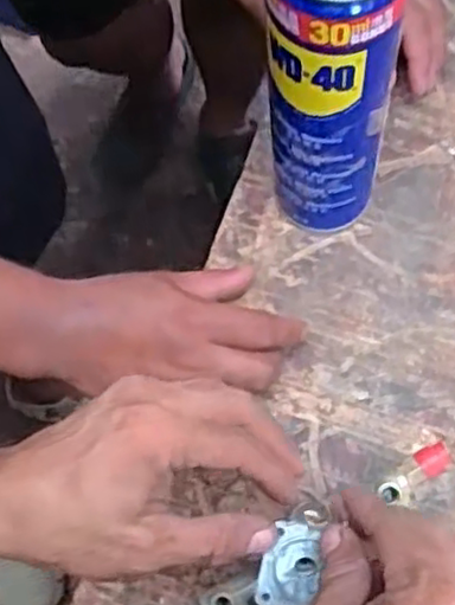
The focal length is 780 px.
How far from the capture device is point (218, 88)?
56.47 inches

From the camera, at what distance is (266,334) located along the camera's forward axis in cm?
44.7

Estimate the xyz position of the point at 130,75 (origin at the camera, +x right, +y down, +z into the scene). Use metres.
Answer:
(-0.158, -0.372, 1.412)

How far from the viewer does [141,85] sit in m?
1.433

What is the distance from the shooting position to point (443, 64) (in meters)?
0.551

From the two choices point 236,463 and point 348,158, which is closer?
point 236,463

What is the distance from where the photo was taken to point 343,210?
1.622 feet

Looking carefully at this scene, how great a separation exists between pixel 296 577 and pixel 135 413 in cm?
11.5

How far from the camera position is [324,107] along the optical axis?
40.0 cm

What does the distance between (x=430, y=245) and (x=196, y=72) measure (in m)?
1.005

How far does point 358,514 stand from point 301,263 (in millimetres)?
217

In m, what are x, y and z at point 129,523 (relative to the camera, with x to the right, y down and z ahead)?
(-0.040, 0.092, 0.316)

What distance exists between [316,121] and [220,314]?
11.1 cm

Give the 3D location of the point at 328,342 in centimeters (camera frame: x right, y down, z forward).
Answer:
(6.4, 2.7, 49.1)

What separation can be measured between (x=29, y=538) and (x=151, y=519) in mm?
50

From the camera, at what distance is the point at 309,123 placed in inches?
16.45

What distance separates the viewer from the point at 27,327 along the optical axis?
16.76 inches

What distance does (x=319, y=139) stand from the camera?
1.400 ft

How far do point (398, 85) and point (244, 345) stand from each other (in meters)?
0.218
